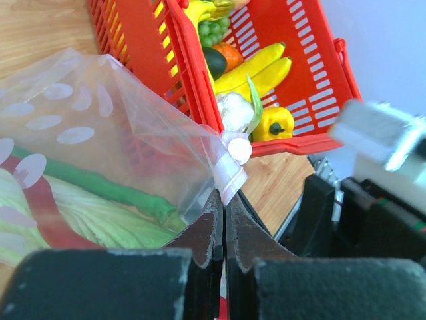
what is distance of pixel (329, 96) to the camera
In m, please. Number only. 0.450
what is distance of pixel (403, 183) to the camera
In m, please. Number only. 0.153
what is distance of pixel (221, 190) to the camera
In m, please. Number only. 0.138
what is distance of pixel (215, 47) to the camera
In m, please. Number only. 0.513
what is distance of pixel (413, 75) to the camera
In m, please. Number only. 0.576
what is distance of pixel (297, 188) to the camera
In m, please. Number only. 0.674
